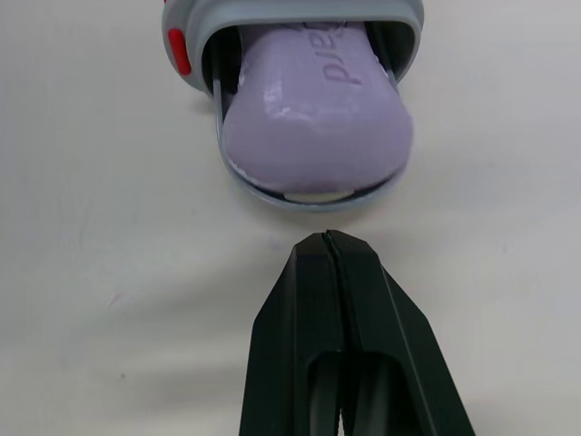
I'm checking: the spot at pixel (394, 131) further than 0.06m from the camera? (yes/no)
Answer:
yes
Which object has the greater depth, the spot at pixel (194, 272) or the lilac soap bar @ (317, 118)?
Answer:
the spot at pixel (194, 272)
